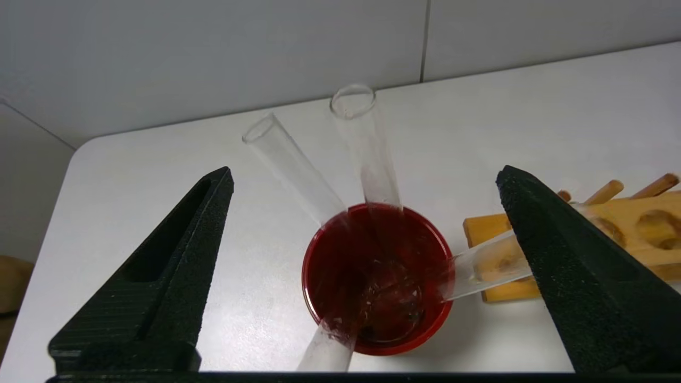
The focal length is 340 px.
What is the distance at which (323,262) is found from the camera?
0.682 ft

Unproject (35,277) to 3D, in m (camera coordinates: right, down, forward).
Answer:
(-0.287, 0.084, 0.324)

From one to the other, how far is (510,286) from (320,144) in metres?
0.206

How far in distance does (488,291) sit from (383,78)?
0.222 m

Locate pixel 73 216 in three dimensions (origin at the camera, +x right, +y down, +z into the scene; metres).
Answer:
(-0.273, 0.029, 0.352)

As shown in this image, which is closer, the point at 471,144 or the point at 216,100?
the point at 471,144

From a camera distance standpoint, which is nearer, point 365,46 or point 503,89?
point 365,46

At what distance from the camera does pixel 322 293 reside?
0.201 metres

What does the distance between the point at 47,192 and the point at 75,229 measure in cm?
23.5

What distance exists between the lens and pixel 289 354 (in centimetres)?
25.9

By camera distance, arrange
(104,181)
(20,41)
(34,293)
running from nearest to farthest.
(20,41) < (34,293) < (104,181)

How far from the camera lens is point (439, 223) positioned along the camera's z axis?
28.7 cm

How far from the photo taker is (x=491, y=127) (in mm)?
321

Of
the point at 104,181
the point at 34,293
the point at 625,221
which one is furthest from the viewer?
the point at 104,181

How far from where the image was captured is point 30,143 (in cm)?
40.3

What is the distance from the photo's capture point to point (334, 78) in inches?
13.57

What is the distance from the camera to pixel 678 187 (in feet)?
0.876

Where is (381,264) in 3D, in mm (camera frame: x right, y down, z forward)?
(30, 51, 231)

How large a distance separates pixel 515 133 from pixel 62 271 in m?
0.445

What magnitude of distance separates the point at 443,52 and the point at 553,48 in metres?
0.108

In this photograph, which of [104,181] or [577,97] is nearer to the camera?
[577,97]

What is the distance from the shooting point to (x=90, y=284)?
0.312m

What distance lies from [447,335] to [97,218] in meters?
0.347
